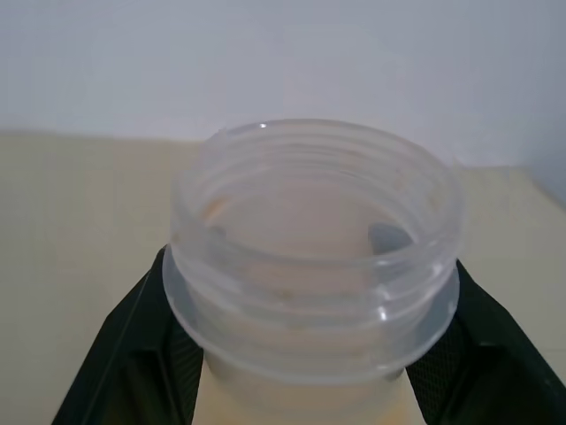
From where the picture was taken, pixel column 138, row 326 is about 6.1 centimeters away.
From the viewpoint of this photo, pixel column 164, row 310 is 6.4 centimeters away.
Looking through the camera, pixel column 442, row 391 is about 6.7 centimeters away.
The z-distance from the camera to pixel column 156, row 274 is 7.1 centimeters.
The z-distance from the camera to pixel column 182, row 316 is 6.4 centimeters.
The depth of pixel column 162, row 254 is 7.7 centimeters.
